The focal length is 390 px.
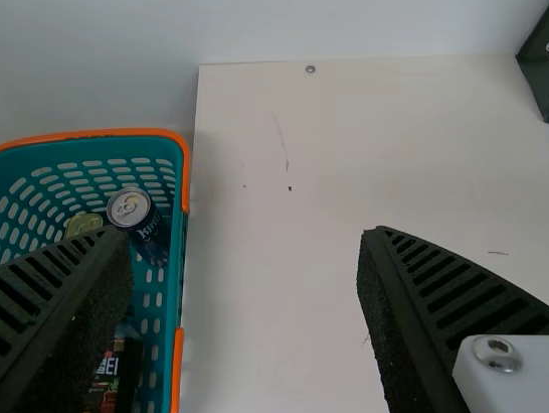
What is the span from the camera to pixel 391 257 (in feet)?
0.34

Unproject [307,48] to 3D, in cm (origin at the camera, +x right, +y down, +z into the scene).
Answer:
(4.8, -23.2, 57.5)

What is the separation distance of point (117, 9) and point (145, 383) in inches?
19.68

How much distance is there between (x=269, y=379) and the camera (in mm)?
405

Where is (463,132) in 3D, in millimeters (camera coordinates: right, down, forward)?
(257, -101, 532)

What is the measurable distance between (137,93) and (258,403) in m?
0.50

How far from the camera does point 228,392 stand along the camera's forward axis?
400 mm

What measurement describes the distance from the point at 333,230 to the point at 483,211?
0.613 feet

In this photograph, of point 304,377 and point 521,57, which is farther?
point 521,57

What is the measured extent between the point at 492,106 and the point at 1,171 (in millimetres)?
660

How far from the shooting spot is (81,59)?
1.887ft

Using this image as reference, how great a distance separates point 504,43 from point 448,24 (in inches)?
4.08

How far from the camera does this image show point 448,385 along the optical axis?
0.07 meters

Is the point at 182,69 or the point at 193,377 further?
the point at 182,69

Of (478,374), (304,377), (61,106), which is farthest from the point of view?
(61,106)

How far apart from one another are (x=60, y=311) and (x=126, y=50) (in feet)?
1.87

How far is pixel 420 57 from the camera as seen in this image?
1.945 feet

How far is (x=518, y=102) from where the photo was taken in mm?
553

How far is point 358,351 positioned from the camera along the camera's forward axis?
41.5 centimetres

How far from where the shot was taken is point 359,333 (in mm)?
422

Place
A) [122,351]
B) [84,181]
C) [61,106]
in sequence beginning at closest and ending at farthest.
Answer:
[122,351] → [84,181] → [61,106]

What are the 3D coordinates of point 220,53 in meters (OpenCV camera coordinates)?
(-0.080, -0.226, 0.577)

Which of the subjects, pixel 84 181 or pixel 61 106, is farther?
pixel 61 106
